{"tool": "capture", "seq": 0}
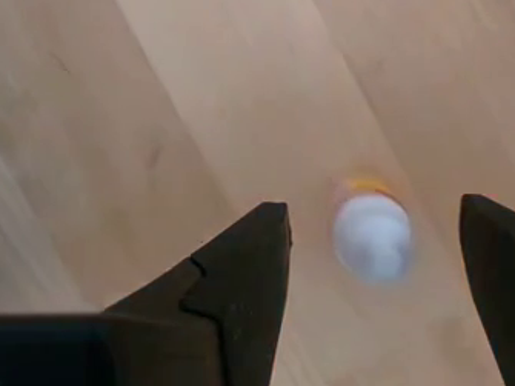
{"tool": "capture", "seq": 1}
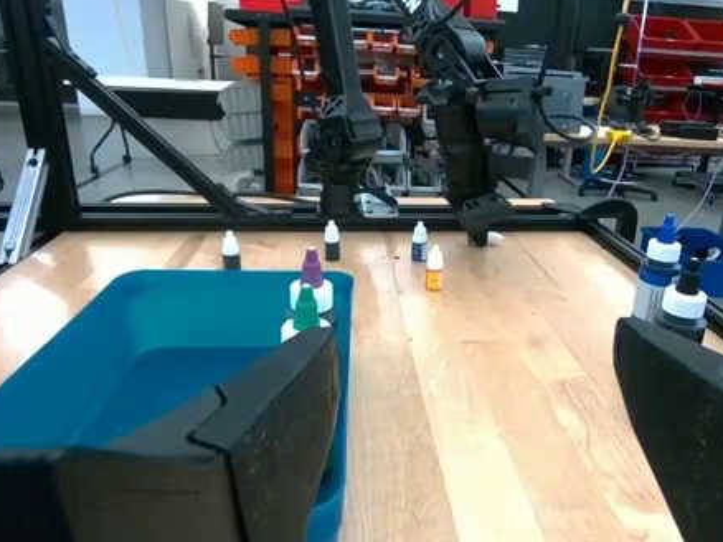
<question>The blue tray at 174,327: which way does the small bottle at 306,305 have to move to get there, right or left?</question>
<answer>left</answer>
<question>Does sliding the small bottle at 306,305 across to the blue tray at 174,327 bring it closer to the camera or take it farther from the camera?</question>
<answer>farther</answer>
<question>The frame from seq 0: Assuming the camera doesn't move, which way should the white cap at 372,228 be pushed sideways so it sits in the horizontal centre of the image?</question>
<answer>left</answer>
